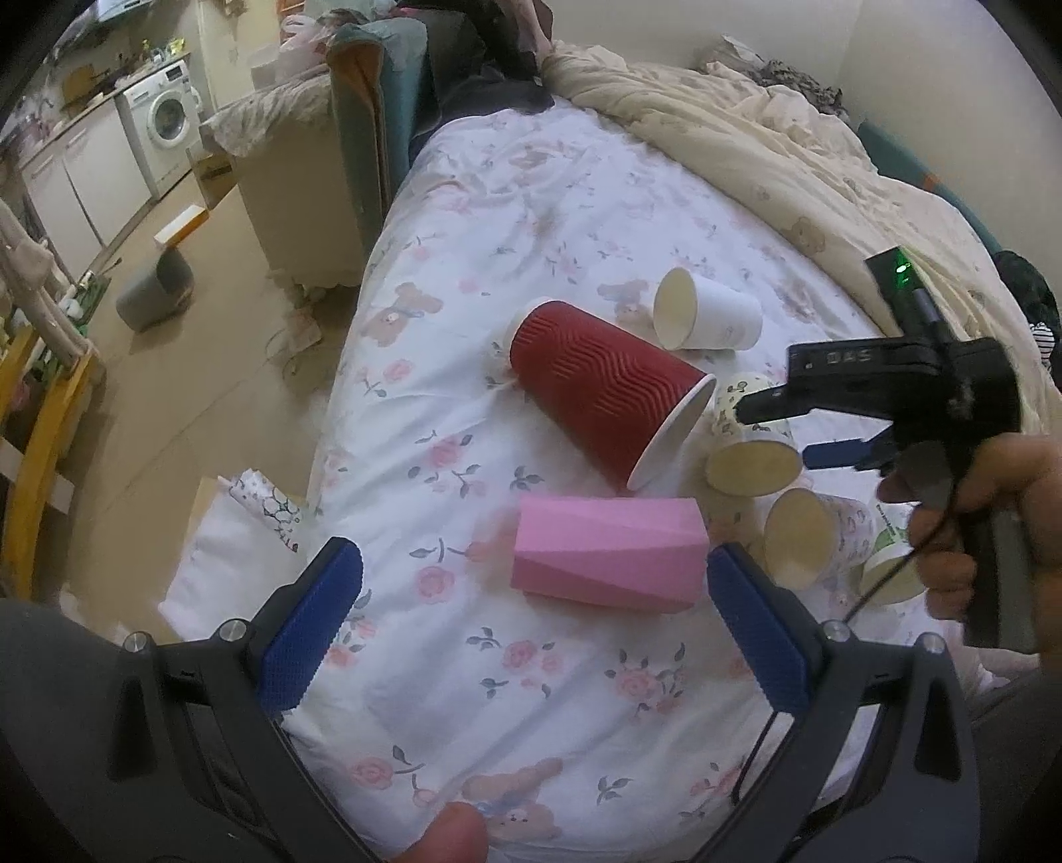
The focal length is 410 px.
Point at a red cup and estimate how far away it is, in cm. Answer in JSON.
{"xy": [600, 388], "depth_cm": 22.9}
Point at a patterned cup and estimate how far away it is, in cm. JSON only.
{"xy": [814, 538], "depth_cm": 21.0}
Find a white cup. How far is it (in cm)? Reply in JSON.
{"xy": [705, 318], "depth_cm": 29.0}
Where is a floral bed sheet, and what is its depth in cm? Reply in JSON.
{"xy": [564, 220], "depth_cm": 39.4}
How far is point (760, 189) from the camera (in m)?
0.460
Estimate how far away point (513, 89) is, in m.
0.655
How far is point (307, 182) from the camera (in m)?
0.565
